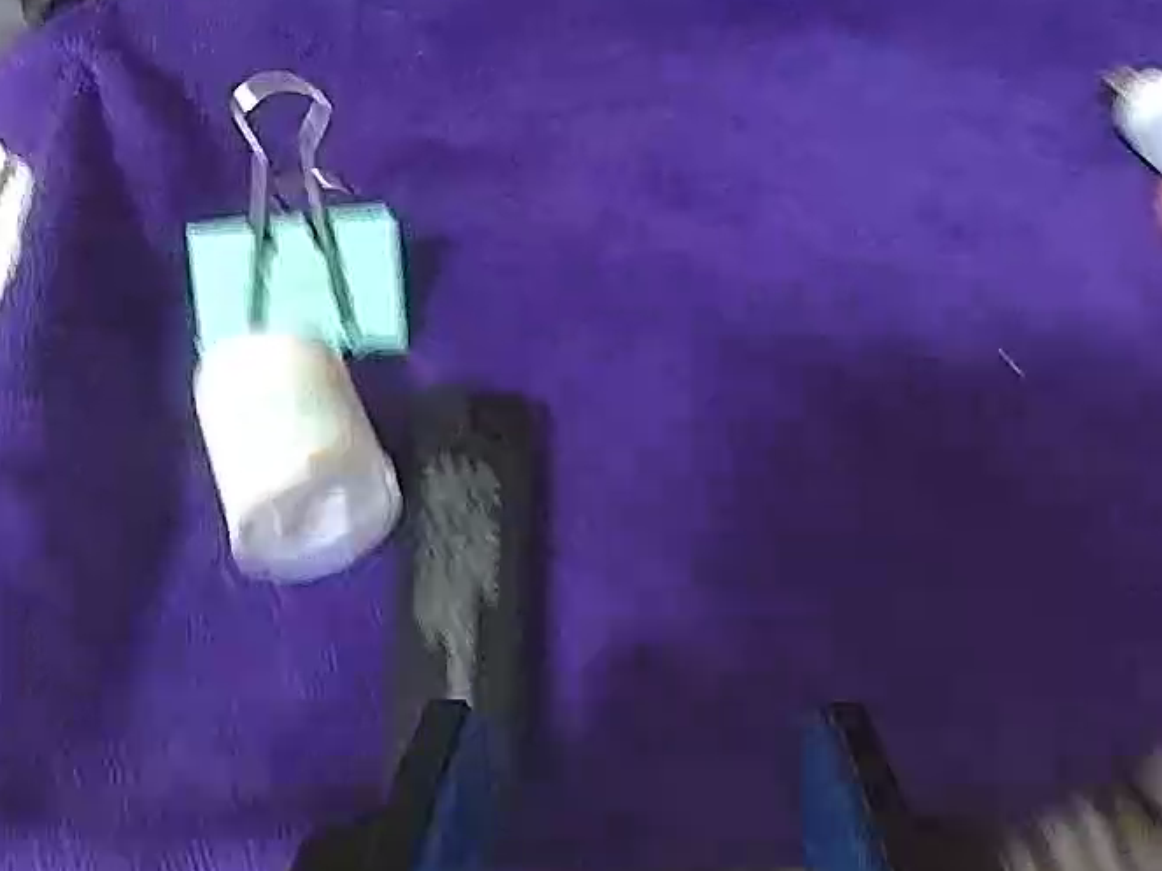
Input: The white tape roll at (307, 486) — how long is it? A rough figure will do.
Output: 4 cm
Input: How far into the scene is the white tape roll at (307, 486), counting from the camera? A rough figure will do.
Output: 17 cm
